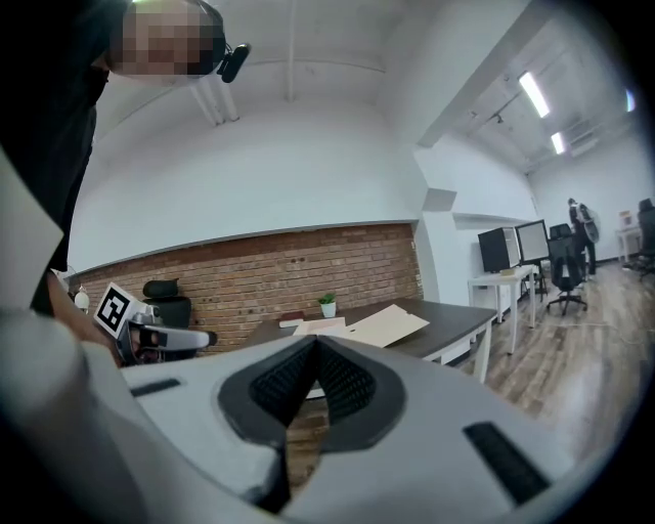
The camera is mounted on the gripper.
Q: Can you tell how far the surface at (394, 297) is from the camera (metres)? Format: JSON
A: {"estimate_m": 1.268}
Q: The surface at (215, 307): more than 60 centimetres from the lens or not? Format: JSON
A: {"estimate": true}
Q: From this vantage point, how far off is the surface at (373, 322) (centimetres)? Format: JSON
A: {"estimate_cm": 70.6}
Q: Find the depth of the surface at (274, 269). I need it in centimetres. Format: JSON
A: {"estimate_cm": 118.4}
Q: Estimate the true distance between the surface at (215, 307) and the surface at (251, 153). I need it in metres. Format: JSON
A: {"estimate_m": 1.357}
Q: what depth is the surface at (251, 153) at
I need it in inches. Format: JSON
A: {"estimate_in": 44.7}
